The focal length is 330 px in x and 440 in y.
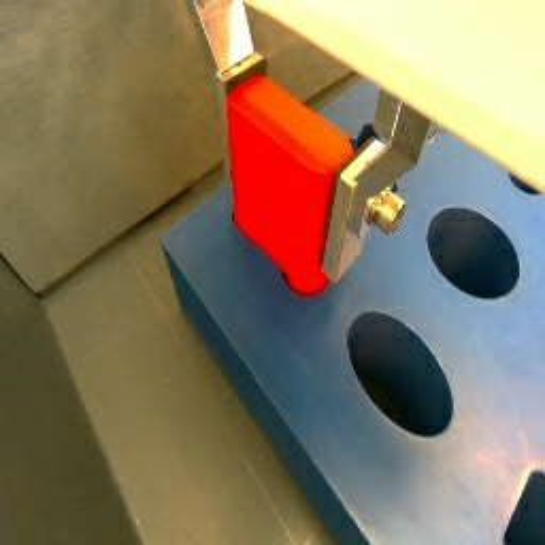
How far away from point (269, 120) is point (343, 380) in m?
0.081

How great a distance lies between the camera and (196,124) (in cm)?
24.3

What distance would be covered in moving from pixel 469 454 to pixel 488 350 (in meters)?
0.036

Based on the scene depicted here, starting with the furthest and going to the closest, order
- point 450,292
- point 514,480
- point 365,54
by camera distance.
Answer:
point 450,292 > point 514,480 > point 365,54

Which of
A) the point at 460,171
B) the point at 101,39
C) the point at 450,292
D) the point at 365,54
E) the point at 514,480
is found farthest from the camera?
the point at 101,39

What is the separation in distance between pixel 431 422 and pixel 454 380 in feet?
0.081

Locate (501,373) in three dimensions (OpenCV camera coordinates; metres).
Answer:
(0.095, 0.030, 0.133)

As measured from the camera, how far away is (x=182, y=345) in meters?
0.194

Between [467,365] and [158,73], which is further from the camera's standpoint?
[158,73]

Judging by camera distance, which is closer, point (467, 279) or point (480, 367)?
point (480, 367)

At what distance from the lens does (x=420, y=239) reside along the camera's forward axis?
16.5 cm

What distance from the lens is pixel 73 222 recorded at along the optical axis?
0.209m

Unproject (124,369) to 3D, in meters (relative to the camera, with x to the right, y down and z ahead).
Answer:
(-0.080, 0.040, 0.187)

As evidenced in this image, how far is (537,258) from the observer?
16.0 cm

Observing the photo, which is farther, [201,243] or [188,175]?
[188,175]

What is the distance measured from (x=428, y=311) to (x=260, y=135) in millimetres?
93

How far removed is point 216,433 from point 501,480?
0.401 feet

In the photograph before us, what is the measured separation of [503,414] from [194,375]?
0.144 m

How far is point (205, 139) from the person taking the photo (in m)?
0.247

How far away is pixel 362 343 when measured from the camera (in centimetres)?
16.2

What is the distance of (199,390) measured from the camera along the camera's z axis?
0.597ft

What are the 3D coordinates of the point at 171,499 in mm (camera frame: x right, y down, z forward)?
(-45, 80, 158)

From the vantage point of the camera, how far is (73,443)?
0.503 feet
